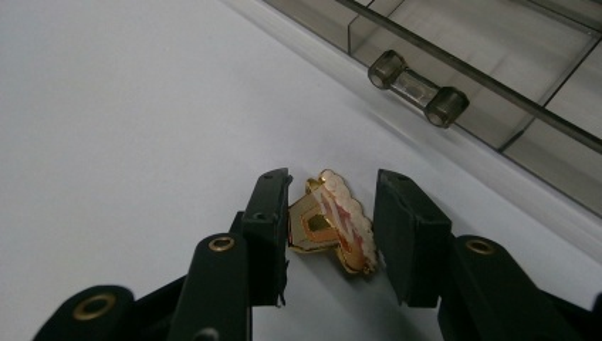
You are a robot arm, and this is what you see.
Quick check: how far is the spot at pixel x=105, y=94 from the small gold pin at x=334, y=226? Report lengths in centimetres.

12.8

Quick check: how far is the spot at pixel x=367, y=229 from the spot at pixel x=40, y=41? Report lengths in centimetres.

19.9

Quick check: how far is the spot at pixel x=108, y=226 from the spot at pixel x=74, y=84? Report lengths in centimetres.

8.1

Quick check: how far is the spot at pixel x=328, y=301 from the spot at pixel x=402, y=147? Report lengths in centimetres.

6.2

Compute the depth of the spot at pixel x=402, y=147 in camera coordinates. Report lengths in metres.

0.117

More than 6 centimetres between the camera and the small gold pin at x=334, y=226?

yep

